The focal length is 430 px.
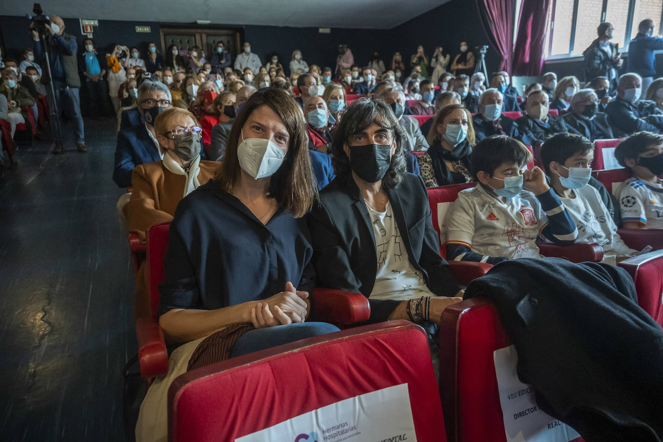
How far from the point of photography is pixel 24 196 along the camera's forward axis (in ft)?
15.3

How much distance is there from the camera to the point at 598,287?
3.18 ft

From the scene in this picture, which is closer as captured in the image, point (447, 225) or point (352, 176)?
point (352, 176)

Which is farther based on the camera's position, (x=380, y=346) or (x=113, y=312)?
(x=113, y=312)

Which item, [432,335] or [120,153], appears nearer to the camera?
[432,335]

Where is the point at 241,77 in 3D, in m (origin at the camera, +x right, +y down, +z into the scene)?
(-2.49, -3.96, 11.79)

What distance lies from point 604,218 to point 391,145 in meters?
1.34

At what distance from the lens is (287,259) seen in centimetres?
135

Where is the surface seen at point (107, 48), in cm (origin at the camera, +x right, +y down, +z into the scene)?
(-672, -516, 1278)

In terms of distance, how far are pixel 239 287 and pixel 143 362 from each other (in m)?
0.33

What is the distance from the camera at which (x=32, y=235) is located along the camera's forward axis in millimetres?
3557

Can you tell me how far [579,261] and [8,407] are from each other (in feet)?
7.91

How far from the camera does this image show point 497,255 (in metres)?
1.86

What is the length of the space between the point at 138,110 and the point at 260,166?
2046mm

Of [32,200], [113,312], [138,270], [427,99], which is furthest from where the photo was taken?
[427,99]

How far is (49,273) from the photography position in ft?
9.45

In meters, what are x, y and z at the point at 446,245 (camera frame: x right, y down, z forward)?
(0.50, 0.11, 1.84)

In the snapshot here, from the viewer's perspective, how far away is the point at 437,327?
143cm

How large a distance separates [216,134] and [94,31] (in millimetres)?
12545

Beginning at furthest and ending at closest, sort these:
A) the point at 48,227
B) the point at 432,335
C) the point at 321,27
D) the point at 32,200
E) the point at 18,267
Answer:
the point at 321,27, the point at 32,200, the point at 48,227, the point at 18,267, the point at 432,335

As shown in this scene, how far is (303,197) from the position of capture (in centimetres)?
142

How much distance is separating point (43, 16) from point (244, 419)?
692 centimetres

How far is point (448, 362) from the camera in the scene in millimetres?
896
